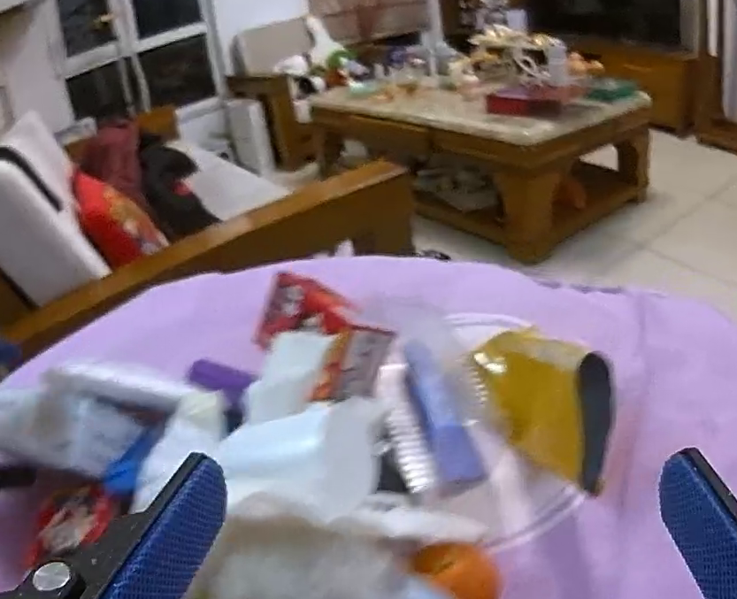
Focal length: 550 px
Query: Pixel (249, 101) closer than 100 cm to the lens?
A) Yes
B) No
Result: B
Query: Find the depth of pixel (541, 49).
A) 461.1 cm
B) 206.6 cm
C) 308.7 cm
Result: B
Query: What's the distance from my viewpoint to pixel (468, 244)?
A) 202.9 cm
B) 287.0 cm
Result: A
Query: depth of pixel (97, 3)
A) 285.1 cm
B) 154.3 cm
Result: A
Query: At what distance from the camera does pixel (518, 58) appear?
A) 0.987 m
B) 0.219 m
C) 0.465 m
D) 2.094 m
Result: D
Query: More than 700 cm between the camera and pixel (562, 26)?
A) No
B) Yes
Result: A
